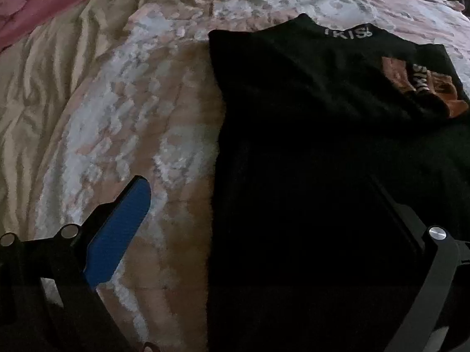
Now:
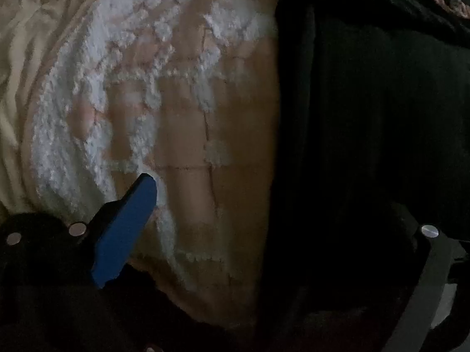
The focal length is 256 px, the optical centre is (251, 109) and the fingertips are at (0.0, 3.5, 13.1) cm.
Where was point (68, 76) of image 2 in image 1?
[55, 207]
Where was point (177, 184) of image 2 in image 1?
[143, 299]
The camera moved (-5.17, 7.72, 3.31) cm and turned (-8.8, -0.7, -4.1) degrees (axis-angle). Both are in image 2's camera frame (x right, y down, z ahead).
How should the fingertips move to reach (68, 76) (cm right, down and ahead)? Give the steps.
In image 1: (55, 207)
Lens distortion: too large to triangulate
Depth ≈ 16.0 cm
Right of the camera ≈ -14.2 cm
Down from the camera ≈ -2.5 cm
From the fingertips = (right, down, depth) - fingertips = (-14.2, -2.5, 16.0) - (0.0, 3.5, 13.1) = (-14.2, -6.0, 2.9) cm
Would closing now pinch that exact spot? no
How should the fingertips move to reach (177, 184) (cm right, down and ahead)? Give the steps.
In image 1: (143, 299)
Lens distortion: too large to triangulate
Depth ≈ 13.8 cm
Right of the camera ≈ -4.3 cm
Down from the camera ≈ 4.3 cm
From the fingertips = (right, down, depth) - fingertips = (-4.3, 4.3, 13.8) - (0.0, 3.5, 13.1) = (-4.3, 0.8, 0.7) cm
Would closing now pinch that exact spot? maybe
